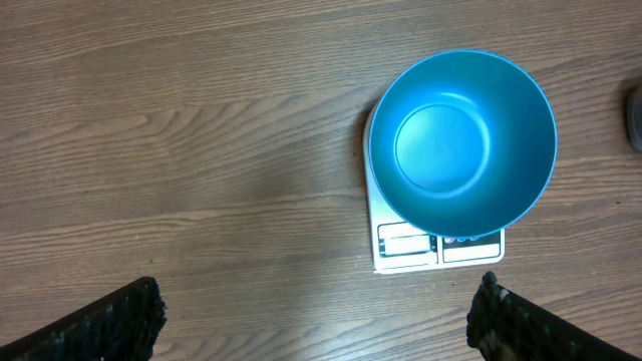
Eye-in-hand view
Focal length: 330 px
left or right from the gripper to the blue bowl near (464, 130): right
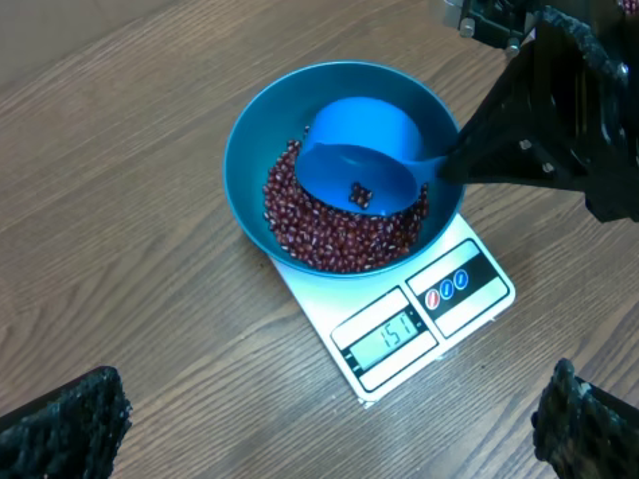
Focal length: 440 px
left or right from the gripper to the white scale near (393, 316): right
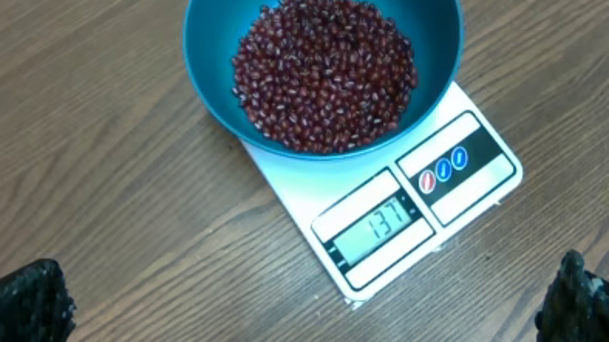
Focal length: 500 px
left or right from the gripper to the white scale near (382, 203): right
